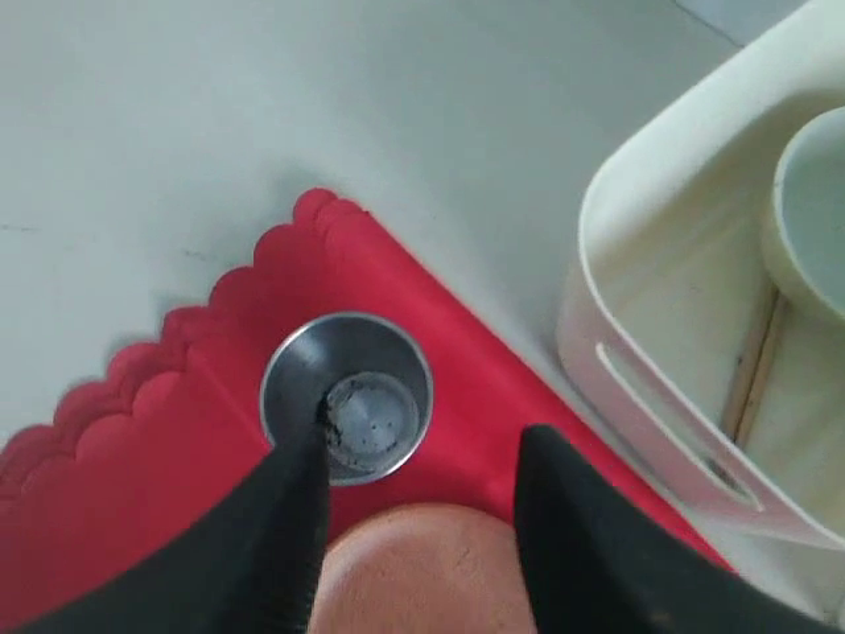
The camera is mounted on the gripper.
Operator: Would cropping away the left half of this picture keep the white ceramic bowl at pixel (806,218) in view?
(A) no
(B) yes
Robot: B
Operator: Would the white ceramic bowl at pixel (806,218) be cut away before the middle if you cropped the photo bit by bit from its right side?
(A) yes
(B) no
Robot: A
